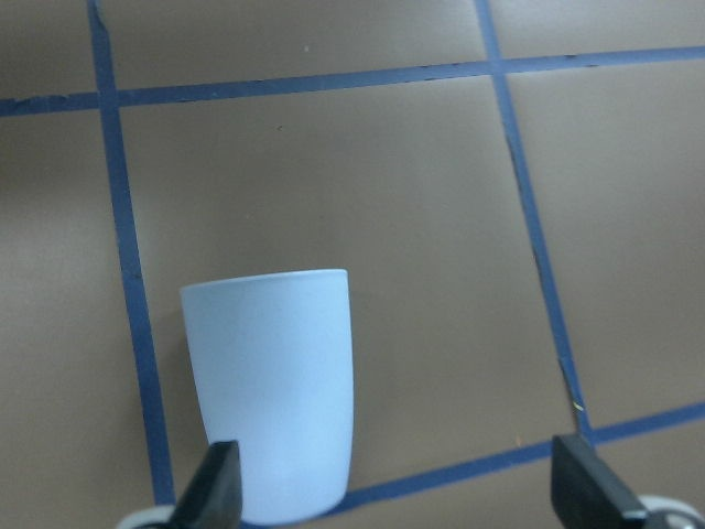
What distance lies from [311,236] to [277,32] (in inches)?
5.90

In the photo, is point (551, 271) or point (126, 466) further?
point (551, 271)

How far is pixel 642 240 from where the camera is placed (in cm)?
39.2

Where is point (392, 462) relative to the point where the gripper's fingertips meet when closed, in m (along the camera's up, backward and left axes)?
(-0.068, -0.169, -0.013)

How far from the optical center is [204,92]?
0.34 meters

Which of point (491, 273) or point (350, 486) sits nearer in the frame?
point (350, 486)

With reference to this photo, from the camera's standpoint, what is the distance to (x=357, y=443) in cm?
32.7

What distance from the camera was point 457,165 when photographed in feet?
1.22

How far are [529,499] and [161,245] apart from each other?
0.29m

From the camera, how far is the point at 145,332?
310 mm

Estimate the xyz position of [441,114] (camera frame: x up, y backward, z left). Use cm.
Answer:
(11.2, -37.7, -6.4)

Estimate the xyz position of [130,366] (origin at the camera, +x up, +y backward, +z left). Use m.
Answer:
(-0.060, -0.305, 0.133)

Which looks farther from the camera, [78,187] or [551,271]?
[551,271]

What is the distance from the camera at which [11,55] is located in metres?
0.32

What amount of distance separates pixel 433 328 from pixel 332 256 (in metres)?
0.09

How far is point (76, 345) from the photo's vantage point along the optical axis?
11.85 inches

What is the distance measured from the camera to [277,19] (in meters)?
0.36

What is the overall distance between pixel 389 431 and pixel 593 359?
0.16 meters

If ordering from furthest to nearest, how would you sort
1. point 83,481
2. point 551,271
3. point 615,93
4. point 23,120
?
point 615,93
point 551,271
point 23,120
point 83,481

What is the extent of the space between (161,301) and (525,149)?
0.28m

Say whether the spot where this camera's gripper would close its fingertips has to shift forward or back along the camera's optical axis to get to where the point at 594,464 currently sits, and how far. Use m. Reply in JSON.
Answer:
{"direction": "back", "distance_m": 0.035}

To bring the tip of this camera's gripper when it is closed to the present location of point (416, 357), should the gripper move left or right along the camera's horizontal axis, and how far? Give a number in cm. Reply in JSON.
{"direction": "right", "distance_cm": 3.0}

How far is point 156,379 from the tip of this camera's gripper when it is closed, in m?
0.20

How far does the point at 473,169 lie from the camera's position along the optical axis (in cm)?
37.5

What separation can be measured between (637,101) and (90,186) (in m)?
0.41

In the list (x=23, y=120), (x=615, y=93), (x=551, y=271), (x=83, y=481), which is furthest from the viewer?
(x=615, y=93)

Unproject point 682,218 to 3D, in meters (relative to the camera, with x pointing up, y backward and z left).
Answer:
(0.038, -0.402, -0.259)
